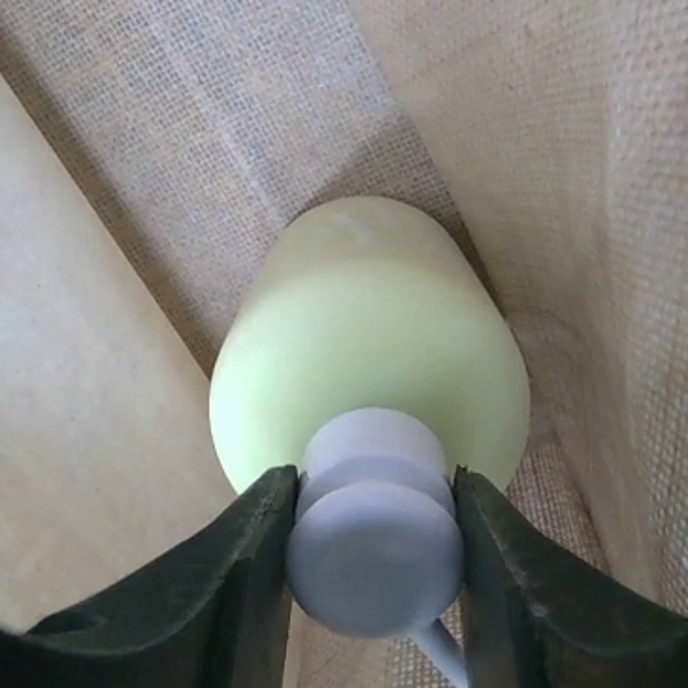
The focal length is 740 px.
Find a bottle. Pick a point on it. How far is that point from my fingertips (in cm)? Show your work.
Where the fingertips would meet: pixel (374, 485), depth ≈ 14.9 cm
Bottle: pixel (372, 370), depth ≈ 15.3 cm
Forward = object depth − fingertip depth = 15.3 − 14.9 = 0.4 cm
Right of the fingertips ≈ -0.1 cm
Down from the fingertips ≈ -2.3 cm
Straight-line distance = √(forward² + right² + down²) = √(0.4² + (-0.1)² + (-2.3)²) = 2.3 cm
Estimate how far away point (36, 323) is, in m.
0.218
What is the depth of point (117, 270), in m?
0.255
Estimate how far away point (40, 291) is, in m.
0.224
